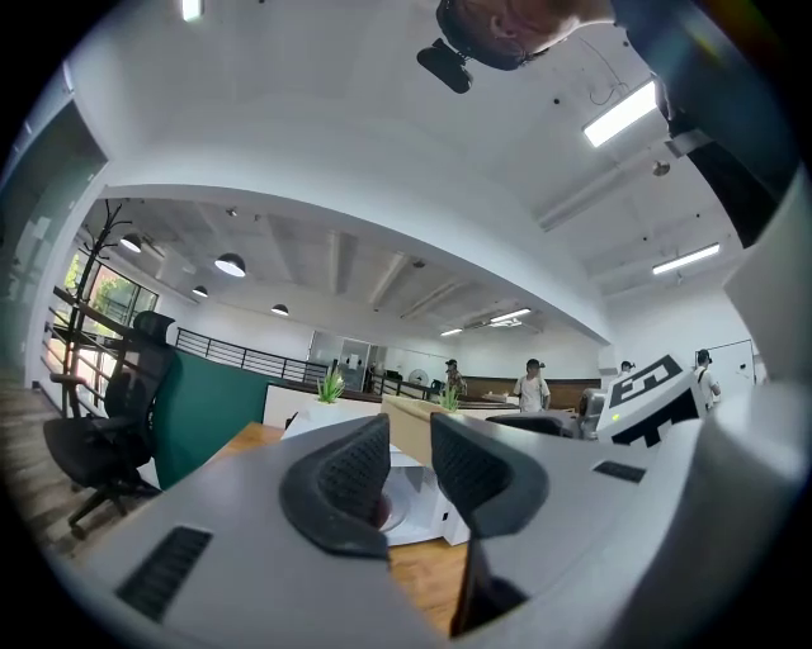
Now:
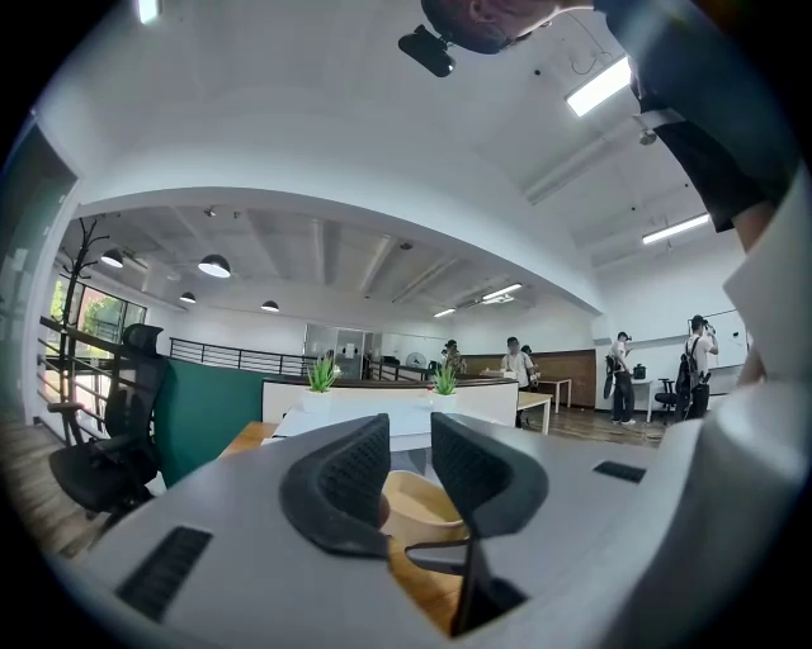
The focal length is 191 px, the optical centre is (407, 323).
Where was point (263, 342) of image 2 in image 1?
[269, 344]
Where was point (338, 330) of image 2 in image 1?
[344, 340]
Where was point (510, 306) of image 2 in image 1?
[517, 330]
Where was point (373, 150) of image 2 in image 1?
[395, 169]
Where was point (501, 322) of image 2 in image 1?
[507, 346]
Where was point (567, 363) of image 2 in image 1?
[572, 391]
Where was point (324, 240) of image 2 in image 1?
[339, 251]
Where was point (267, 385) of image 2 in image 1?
[271, 389]
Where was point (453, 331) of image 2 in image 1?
[458, 351]
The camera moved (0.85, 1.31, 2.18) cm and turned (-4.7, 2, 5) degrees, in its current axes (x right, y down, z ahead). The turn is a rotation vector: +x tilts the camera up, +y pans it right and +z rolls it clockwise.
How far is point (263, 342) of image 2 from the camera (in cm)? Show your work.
Same point in image 1: (269, 344)
Lens distortion: too large to triangulate
Estimated depth ≈ 516.9 cm
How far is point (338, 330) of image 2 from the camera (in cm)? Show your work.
Same point in image 1: (344, 340)
Lens distortion: small
Without the rotation = (344, 340) rotated by (4.7, -2, -5) degrees = (338, 330)
Shift in x = 338 - 338 = 0 px, too small to triangulate
Estimated depth ≈ 590.6 cm
